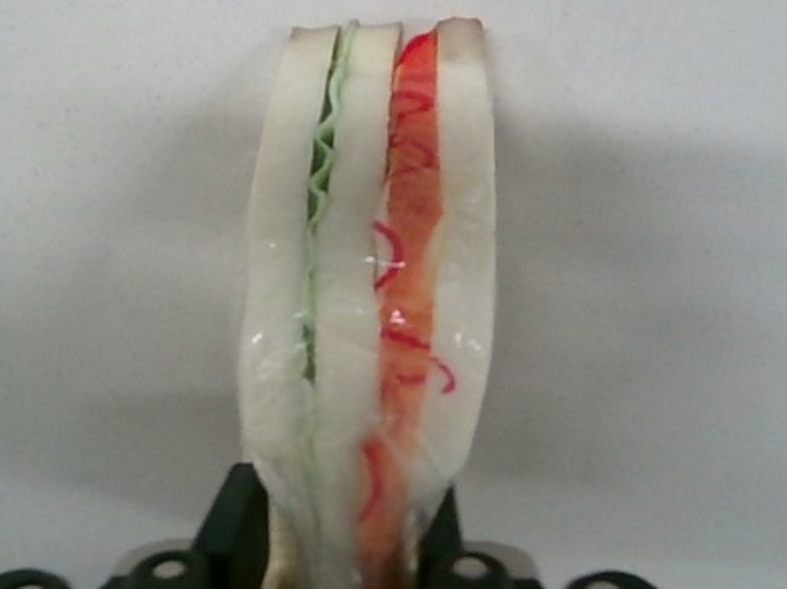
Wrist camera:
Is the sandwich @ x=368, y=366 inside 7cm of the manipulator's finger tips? yes
